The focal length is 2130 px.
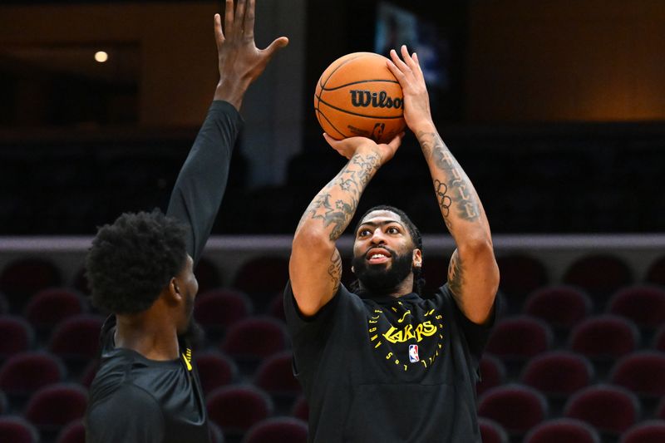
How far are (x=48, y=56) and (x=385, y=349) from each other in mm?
17805

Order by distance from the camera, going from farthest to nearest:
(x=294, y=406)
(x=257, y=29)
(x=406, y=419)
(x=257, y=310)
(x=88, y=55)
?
(x=88, y=55) → (x=257, y=29) → (x=257, y=310) → (x=294, y=406) → (x=406, y=419)

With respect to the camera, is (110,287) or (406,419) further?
(406,419)

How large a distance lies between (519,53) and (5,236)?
601cm

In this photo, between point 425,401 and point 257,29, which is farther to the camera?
point 257,29

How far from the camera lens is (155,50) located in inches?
861

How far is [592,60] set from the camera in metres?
19.7

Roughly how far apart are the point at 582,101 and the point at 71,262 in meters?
6.25

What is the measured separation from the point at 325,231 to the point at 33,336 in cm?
795

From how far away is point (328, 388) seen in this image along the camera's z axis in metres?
5.23

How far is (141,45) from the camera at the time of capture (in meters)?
22.0

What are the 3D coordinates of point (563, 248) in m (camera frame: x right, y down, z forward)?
(1.50, 0.18, 13.89)

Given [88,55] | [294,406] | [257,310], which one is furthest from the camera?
[88,55]

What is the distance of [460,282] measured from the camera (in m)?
5.47

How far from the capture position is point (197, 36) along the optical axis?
21437 millimetres

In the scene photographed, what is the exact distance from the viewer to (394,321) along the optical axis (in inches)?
215

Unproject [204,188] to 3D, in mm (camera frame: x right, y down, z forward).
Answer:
(-308, -80, 5145)

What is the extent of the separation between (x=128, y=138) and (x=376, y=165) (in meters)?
14.8

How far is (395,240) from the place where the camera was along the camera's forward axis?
5.65m

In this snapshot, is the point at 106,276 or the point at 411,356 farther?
the point at 411,356

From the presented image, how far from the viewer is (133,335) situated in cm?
438

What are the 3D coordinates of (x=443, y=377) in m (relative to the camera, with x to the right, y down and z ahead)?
(0.27, 0.38, 5.25)

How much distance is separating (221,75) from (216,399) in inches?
221
